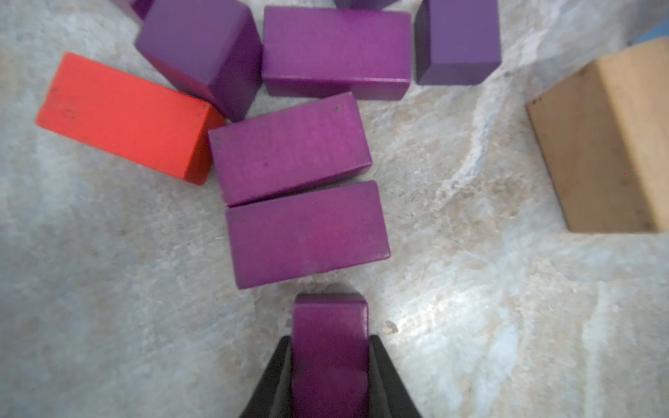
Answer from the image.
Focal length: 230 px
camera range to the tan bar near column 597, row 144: 8.6 centimetres
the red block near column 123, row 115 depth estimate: 8.9 centimetres
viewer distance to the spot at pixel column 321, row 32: 9.3 centimetres
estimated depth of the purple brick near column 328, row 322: 8.6 centimetres
